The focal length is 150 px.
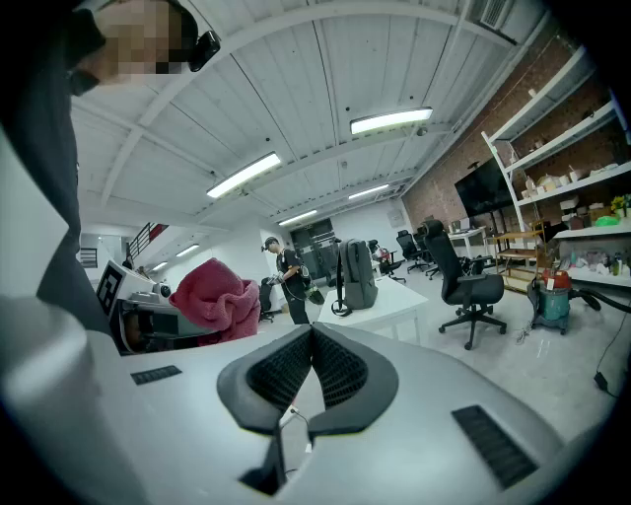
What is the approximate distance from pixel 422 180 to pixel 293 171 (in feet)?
13.016

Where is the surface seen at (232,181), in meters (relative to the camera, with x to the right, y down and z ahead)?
(-1.147, -0.970, 1.885)

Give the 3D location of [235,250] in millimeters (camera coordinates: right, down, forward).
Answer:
(-2321, 15, 4202)

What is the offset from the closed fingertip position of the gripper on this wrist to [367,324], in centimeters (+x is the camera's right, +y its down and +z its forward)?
(28.3, 32.1, 57.2)

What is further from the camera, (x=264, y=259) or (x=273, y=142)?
(x=264, y=259)

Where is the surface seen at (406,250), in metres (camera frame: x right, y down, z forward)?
(2.780, 0.015, 3.965)

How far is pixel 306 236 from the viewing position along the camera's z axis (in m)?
5.194

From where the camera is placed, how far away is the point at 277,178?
2.570 meters

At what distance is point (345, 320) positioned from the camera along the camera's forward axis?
0.754 m

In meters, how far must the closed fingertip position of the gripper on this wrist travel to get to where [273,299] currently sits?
4.106

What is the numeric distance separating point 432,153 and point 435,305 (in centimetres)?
373.1

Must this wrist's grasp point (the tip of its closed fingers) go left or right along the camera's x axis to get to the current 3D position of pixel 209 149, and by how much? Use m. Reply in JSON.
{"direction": "left", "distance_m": 1.411}

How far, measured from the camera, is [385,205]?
4861 millimetres

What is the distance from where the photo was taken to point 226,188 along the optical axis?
1981 millimetres

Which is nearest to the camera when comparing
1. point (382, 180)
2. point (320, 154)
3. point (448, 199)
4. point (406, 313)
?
point (406, 313)

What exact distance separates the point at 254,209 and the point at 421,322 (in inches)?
167.51

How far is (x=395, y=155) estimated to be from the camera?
2987 millimetres

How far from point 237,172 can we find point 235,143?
436 mm

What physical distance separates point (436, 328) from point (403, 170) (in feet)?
14.528

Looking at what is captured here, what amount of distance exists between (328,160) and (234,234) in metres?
3.409

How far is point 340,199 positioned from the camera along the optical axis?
15.475 ft

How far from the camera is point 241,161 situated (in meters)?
2.066

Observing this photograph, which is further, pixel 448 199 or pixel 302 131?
pixel 448 199

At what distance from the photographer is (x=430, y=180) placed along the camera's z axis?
3358mm

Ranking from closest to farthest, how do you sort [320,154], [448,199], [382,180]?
1. [320,154]
2. [448,199]
3. [382,180]

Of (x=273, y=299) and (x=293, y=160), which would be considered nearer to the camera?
(x=293, y=160)

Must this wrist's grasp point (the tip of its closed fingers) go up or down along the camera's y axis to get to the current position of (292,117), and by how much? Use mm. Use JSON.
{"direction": "up", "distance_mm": 1779}
